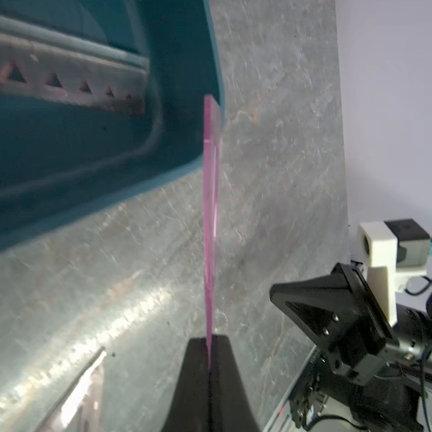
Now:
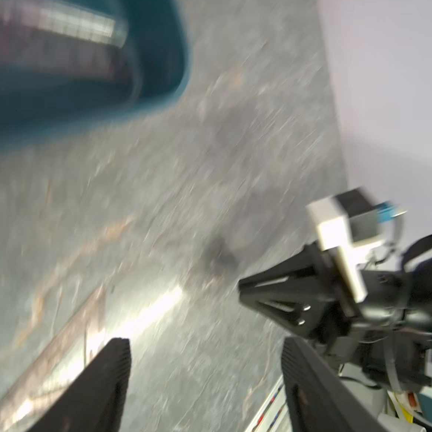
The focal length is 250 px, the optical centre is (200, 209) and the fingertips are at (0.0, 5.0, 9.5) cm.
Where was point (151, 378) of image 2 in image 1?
out of view
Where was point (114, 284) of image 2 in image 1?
[116, 347]
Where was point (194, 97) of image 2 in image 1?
[214, 134]
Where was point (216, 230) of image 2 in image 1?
[223, 275]
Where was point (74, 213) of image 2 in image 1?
[78, 273]
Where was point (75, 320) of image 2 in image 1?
[71, 393]
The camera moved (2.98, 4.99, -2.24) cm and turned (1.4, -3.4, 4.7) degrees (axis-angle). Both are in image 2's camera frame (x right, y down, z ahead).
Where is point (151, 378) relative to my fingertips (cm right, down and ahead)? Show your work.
In image 1: out of view, so can't triangulate
Estimated depth ≈ 24.2 cm
Right of the camera ≈ -4.8 cm
Down from the camera ≈ 15.4 cm
From the fingertips = (right, down, depth) - fingertips = (-4.8, 15.4, 24.2) - (0.0, 5.0, 9.5) = (-4.8, 10.4, 14.7) cm
Is that point where the fingertips would close? no
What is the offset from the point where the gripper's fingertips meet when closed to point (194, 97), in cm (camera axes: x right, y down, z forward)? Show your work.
In image 1: (214, 134)
Lens distortion: small, but non-square pixels can throw off triangulation
Estimated depth ≈ 28.4 cm
Right of the camera ≈ -0.7 cm
Down from the camera ≈ -11.9 cm
From the fingertips = (right, down, depth) - fingertips = (-0.7, -11.9, 28.4) - (0.0, 5.0, 9.5) = (-0.7, -16.9, 18.9) cm
Is that point where the fingertips would close? no
